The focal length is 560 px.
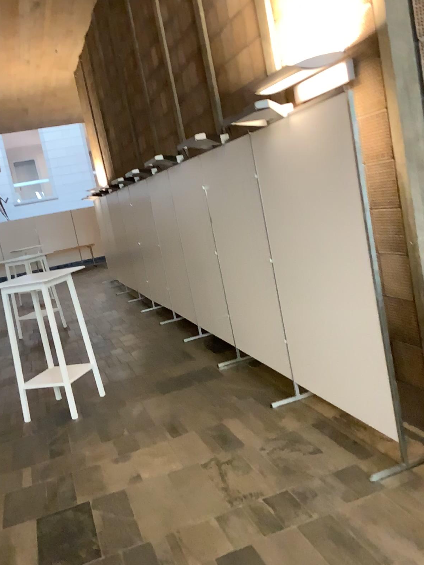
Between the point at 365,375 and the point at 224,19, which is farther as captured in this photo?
the point at 224,19

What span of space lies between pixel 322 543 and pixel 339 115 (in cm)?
205

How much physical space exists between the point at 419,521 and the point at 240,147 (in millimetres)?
2602

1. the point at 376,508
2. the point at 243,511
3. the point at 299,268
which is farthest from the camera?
the point at 299,268

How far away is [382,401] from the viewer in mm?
3002

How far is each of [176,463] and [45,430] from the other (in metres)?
1.45

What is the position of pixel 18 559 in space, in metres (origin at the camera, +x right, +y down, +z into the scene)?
(-0.95, 1.36, 2.82)

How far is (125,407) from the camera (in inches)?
183

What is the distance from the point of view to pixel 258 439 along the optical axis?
3.60 metres

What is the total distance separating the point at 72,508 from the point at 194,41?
3.85m

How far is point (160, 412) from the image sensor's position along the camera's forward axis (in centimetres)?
440

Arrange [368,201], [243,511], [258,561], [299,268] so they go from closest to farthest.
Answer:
[258,561] → [243,511] → [368,201] → [299,268]

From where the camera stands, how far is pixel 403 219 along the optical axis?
9.49ft

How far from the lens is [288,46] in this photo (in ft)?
11.3

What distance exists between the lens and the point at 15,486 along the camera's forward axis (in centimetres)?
360

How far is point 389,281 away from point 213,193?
204 cm

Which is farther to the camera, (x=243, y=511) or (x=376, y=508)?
(x=243, y=511)

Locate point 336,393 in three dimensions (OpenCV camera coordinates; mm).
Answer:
(773, 689, 3511)

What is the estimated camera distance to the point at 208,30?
4.62 meters

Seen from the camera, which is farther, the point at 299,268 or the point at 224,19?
the point at 224,19

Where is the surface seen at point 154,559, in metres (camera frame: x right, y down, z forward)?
(-0.26, 1.26, 2.60)

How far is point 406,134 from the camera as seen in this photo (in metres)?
2.69

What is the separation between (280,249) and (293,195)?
47 cm
